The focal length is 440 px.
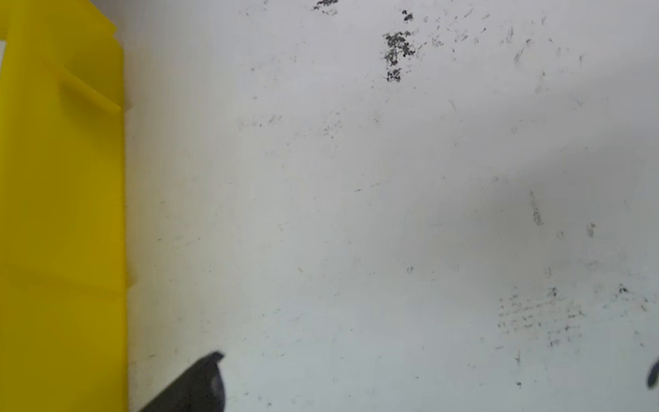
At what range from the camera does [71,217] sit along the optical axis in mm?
310

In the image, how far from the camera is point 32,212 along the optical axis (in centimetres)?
28.3

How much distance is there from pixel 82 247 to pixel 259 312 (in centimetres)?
10.8

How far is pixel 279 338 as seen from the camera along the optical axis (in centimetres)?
29.2

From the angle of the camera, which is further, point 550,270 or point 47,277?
point 47,277

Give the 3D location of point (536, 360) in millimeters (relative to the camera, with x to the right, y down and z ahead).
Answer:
(109, 76, 227)

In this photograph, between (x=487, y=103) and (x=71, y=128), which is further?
(x=71, y=128)

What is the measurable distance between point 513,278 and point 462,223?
4.4 cm

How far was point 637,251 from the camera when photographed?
0.22 meters

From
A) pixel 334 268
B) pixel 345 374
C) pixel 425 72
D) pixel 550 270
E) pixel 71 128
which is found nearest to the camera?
pixel 550 270

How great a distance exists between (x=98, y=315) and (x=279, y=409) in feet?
0.39

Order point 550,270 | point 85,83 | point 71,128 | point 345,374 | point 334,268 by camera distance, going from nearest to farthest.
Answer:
point 550,270, point 345,374, point 334,268, point 71,128, point 85,83

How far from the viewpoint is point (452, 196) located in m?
0.28

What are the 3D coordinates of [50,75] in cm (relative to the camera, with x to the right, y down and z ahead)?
(-17.6, -8.5, 33.6)

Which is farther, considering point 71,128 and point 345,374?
point 71,128

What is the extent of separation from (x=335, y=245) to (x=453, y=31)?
6.83 inches

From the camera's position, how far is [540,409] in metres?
0.22

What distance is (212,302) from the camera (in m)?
0.32

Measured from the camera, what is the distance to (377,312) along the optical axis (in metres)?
0.27

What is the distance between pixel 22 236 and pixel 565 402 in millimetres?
283

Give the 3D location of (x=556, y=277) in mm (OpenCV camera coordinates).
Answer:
(127, 39, 233)

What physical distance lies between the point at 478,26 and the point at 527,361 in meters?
0.22

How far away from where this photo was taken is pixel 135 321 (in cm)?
33.5
